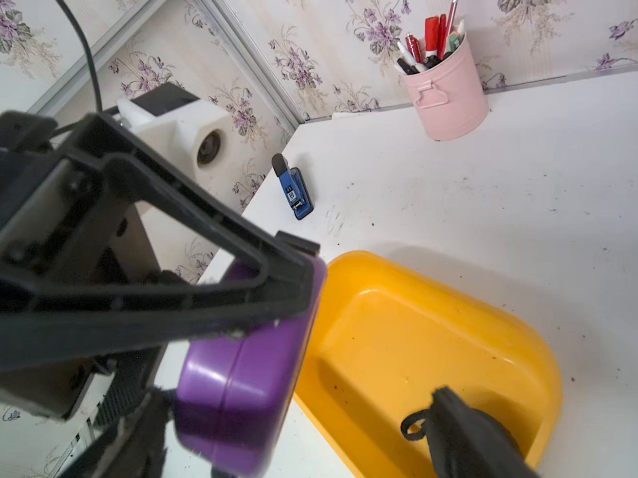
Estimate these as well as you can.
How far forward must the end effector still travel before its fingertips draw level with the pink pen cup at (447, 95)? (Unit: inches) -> ~15.7 in
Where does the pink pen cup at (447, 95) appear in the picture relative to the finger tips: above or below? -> Above
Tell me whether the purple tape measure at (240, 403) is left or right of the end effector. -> Left
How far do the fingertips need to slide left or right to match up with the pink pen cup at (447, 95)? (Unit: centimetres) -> Right 20.5 cm
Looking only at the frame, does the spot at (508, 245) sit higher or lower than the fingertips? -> Higher
